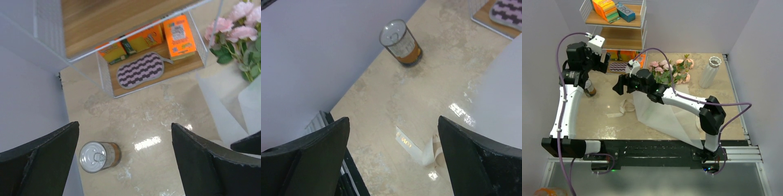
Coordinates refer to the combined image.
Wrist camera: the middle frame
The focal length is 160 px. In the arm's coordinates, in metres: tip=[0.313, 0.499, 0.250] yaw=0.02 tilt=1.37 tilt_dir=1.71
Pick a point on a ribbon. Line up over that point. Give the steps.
Ribbon: at (415, 151)
Spot straight below the gripper: (451, 152)
Gap right in the image: about -0.079 m
Gap up in the image: about 0.009 m
Image right, in the arm's axes = (cos(yaw), sin(yaw)) = (cos(0.02), sin(0.02)) = (1.000, 0.020)
Image up, in the arm's axes = (-sin(yaw), cos(yaw)) = (-0.020, 1.000)
Move = gap right * image right + gap up * image up = -0.079 * (1.000, 0.020) + 0.009 * (-0.020, 1.000) = (-0.079, 0.007) m
Goal = tip + move = (0.313, 0.499) + (-0.079, 0.007) = (0.234, 0.506) m
Length of the move = sqrt((-0.079)^2 + 0.007^2) = 0.079 m
Lined up already (within 0.02 m)? 0.079 >= 0.02, so no
